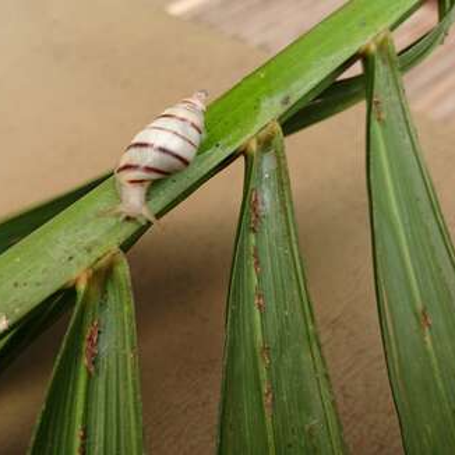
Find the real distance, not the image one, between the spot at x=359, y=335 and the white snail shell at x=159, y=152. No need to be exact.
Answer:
roughly 65 millimetres
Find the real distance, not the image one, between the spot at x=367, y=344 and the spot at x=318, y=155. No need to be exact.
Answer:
roughly 57 millimetres
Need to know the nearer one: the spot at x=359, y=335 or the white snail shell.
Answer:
the white snail shell
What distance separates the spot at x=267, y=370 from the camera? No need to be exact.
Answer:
roughly 148 millimetres
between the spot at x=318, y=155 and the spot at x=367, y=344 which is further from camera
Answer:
the spot at x=318, y=155
